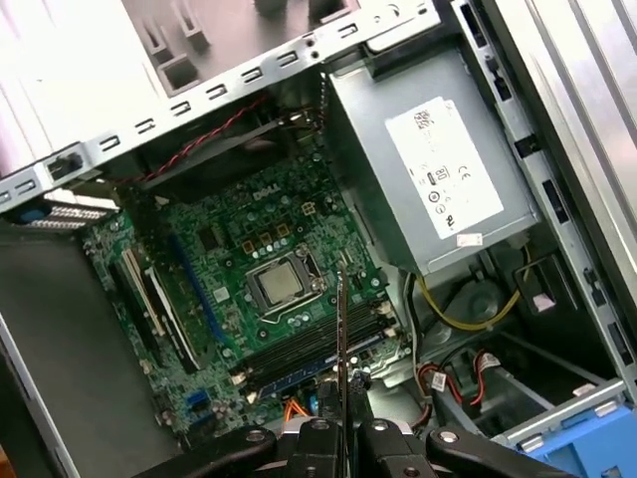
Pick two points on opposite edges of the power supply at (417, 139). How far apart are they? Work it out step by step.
Actual size ≈ 11.7 cm
Edges: (391, 76), (467, 256)
Apparent size = √((467 - 391)² + (256 - 76)²) = 195 px
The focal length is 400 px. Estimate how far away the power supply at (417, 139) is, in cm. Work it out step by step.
Distance from the camera = focal length · actual size / apparent size = 400 · 11.7 / 195 = 24.0 cm
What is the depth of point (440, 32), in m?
0.23
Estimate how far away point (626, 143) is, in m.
0.39
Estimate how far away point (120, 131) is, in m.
0.22
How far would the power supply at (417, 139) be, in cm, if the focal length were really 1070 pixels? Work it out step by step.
Distance from the camera = focal length · actual size / apparent size = 1070 · 11.7 / 195 = 64.2 cm
